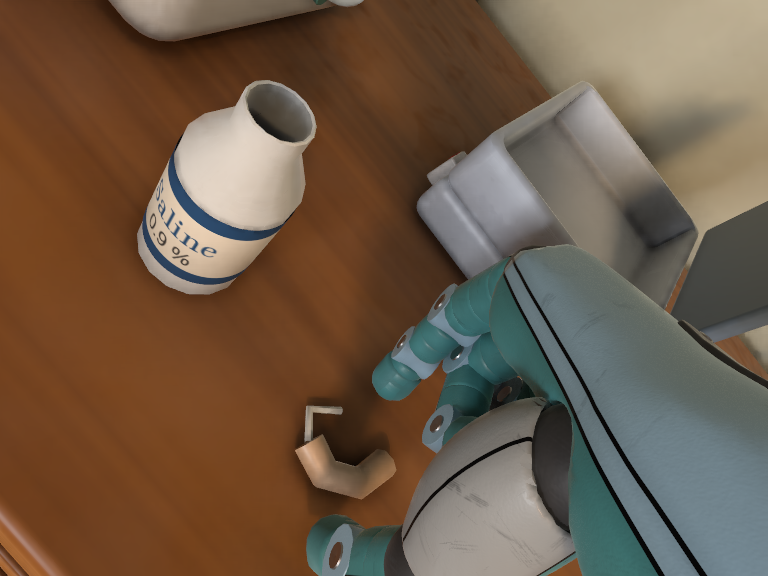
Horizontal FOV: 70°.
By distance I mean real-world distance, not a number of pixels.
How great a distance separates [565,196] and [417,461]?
182mm

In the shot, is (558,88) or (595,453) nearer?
(595,453)

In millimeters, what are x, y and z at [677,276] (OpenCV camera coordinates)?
(157, -6, 292)

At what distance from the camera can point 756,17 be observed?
371 millimetres

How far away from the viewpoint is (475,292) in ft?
0.519

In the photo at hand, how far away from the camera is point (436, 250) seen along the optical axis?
287mm

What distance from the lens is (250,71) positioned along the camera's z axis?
265mm

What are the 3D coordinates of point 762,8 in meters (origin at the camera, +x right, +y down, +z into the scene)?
(0.255, -0.188, 0.367)

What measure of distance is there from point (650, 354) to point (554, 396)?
0.72 inches

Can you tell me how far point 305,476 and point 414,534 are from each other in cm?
9.4

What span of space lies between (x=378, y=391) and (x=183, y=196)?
9.8 cm

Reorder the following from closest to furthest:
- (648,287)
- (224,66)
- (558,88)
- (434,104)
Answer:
(224,66) → (648,287) → (434,104) → (558,88)

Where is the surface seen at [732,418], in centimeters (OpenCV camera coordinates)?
(4.7, 1.8, 7.3)

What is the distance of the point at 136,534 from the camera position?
6.27 inches

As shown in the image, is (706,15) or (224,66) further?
(706,15)

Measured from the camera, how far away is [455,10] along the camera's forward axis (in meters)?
0.415

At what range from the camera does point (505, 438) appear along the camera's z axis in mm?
97

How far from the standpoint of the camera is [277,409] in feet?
0.657

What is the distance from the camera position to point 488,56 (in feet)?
1.361

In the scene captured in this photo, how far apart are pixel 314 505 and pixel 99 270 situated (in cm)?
11.0

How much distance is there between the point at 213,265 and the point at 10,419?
0.234ft

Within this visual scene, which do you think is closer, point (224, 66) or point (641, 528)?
point (641, 528)

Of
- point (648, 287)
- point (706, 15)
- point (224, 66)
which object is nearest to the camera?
point (224, 66)
